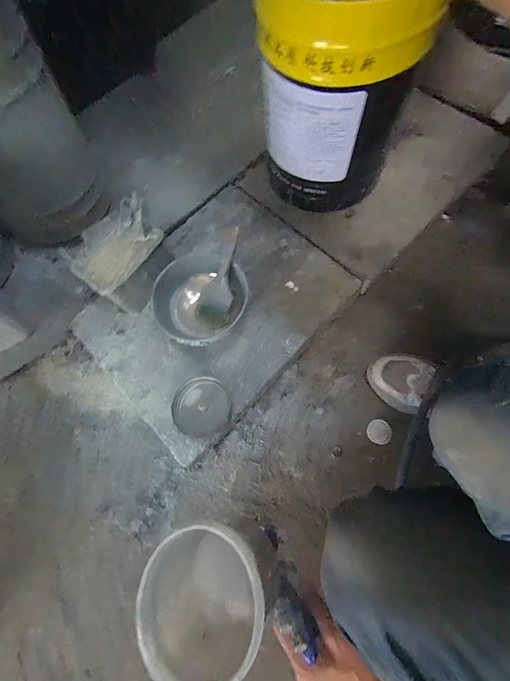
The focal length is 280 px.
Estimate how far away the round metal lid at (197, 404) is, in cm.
49.5
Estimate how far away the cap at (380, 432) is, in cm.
53.6
